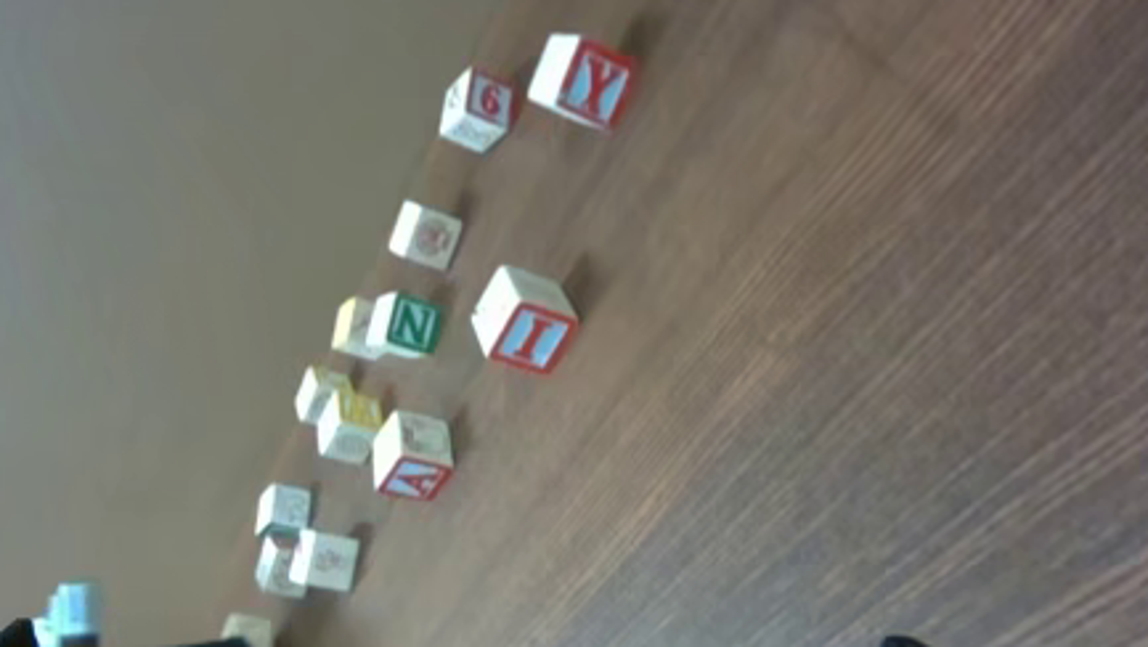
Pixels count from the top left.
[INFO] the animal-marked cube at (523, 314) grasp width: 4.0 centimetres
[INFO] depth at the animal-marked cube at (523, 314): 33.6 centimetres
